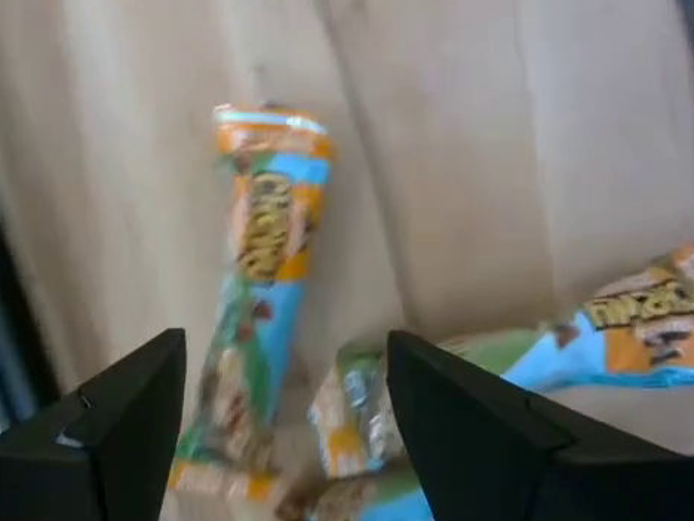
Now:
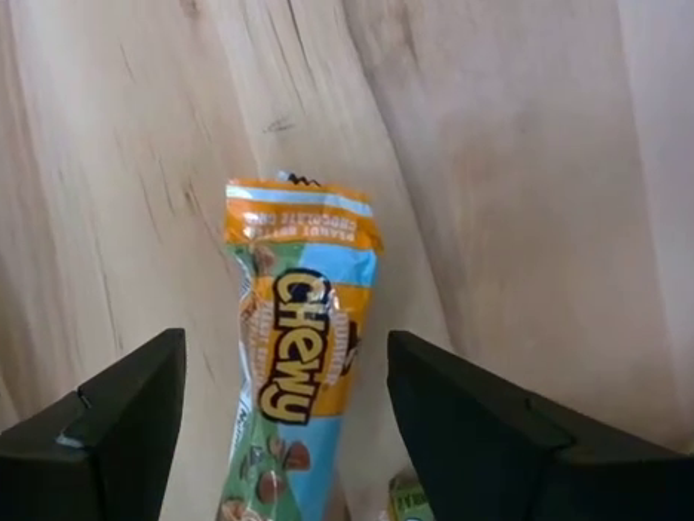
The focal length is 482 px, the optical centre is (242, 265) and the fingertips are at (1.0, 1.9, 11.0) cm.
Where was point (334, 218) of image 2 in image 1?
[297, 136]
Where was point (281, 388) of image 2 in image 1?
[254, 257]
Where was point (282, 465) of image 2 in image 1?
[252, 315]
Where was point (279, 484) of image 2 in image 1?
[250, 332]
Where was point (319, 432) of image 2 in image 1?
[282, 293]
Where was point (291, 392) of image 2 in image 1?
[261, 260]
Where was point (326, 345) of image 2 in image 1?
[289, 227]
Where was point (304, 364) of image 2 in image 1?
[272, 239]
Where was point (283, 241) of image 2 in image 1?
[259, 151]
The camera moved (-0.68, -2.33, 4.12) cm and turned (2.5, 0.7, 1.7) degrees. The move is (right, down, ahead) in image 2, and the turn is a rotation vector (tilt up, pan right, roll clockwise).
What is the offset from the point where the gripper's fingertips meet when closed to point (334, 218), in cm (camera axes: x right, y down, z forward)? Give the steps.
In image 1: (297, 136)
Lens distortion: small
Without the rotation = (297, 136) rotated by (-2.5, -0.7, -1.7) degrees = (287, 157)
Disparity in y = 157 - 218 = -61 px
Pixels from centre = 157 - 265 = -108 px
Depth = (focal length * move down - pixels from centre * move ahead) / disparity = (482 * (-2.33) - (-108) * 4.12) / (-61) = (-1123.06 - (-444.96)) / (-61) = -678.1 / (-61) = 11.1 cm
Right of the camera = (x - centre x) * depth / focal length = (334 - 242) * 11.1 / 482 = 2.1 cm
Down from the camera = (y - centre y) * depth / focal length = (218 - 265) * 11.1 / 482 = -1.1 cm
Offset = (right, down, depth) - fingertips = (2.1, -1.1, 11.1) - (1.0, 1.9, 11.0) = (1.1, -3.0, 0.1) cm
Between the fingers? no
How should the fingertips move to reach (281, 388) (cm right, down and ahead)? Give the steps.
In image 1: (254, 257)
Lens distortion: small
Without the rotation = (254, 257) rotated by (-2.5, -0.7, -1.7) degrees = (248, 278)
Disparity in y = 278 - 388 = -110 px
Pixels from centre = 278 - 265 = 13 px
Depth = (focal length * move down - pixels from centre * move ahead) / disparity = (482 * (-2.33) - 13 * 4.12) / (-110) = (-1123.06 - 53.56) / (-110) = -1176.62 / (-110) = 10.7 cm
Right of the camera = (x - centre x) * depth / focal length = (281 - 242) * 10.7 / 482 = 0.9 cm
Down from the camera = (y - centre y) * depth / focal length = (388 - 265) * 10.7 / 482 = 2.7 cm
Offset = (right, down, depth) - fingertips = (0.9, 2.7, 10.7) - (1.0, 1.9, 11.0) = (-0.1, 0.8, -0.3) cm
Between the fingers? yes
